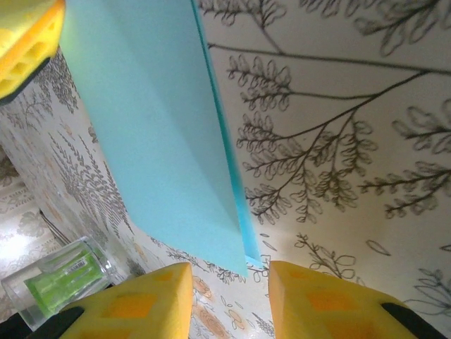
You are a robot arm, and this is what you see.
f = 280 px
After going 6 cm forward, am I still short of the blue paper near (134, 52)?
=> no
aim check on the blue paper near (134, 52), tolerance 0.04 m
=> no
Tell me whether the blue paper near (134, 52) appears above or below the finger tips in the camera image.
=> above
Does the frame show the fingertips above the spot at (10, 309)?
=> yes
